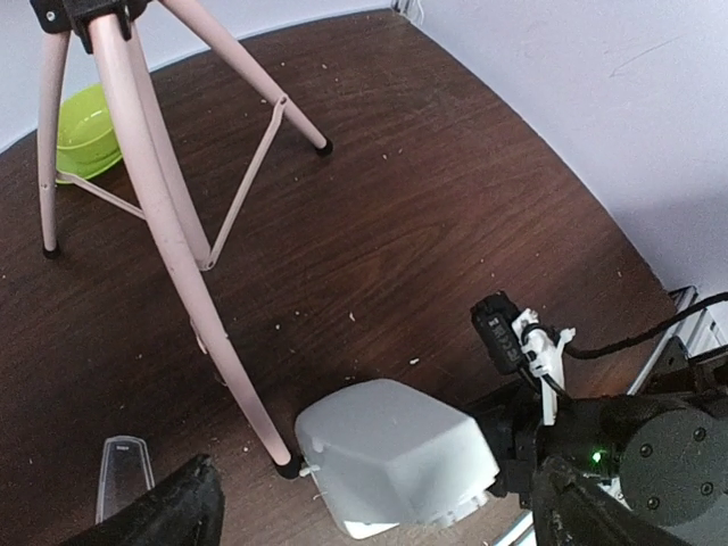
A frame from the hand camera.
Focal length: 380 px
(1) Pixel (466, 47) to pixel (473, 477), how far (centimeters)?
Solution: 68.2
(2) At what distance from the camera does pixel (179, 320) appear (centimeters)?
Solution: 31.3
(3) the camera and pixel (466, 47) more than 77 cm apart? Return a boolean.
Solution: False
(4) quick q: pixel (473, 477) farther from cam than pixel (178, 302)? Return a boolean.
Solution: False
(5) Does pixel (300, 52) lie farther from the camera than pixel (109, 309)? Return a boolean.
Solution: True
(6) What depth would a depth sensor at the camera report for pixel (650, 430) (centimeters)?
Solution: 13.6
